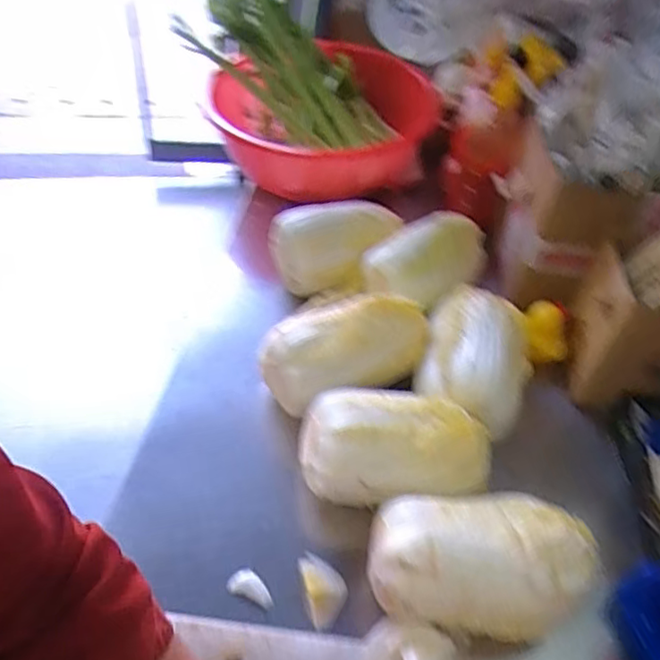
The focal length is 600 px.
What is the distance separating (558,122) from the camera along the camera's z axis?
0.721 meters

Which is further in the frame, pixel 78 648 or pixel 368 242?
pixel 368 242

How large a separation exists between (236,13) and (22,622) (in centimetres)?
96.0

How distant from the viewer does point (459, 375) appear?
1.920 feet

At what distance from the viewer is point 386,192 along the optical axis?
92.6 cm

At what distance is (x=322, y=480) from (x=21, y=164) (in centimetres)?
224.3

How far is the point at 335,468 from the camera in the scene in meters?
0.526

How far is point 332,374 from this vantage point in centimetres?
59.9

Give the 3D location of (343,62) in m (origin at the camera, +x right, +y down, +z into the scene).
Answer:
(0.021, -0.411, 0.928)

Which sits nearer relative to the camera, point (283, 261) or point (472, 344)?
point (472, 344)

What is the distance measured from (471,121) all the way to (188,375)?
535 mm

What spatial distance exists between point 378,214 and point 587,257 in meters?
0.246

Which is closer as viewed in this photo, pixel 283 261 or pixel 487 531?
pixel 487 531

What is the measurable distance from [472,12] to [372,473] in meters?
0.746

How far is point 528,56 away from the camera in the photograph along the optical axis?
0.905m

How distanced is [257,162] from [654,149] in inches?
20.10

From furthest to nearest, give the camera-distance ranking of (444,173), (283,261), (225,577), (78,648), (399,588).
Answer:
(444,173) → (283,261) → (225,577) → (399,588) → (78,648)

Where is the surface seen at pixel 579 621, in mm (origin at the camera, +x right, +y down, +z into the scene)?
(231, 269, 557)

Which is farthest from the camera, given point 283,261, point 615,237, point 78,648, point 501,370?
point 283,261

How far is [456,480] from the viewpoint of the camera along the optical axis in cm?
53.6

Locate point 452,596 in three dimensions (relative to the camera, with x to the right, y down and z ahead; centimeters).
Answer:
(9.2, 20.0, 45.4)

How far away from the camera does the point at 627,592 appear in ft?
1.682

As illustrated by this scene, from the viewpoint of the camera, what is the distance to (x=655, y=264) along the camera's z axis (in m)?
0.585
